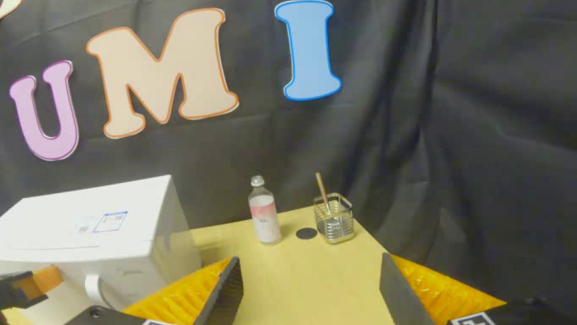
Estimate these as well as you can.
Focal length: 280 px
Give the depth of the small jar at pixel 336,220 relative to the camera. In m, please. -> 0.623
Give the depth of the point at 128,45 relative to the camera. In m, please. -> 0.542
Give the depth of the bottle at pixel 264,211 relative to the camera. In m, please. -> 0.641
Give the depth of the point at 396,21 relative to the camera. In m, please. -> 0.645
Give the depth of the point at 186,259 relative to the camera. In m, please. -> 0.457
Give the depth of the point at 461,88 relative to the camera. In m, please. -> 0.645
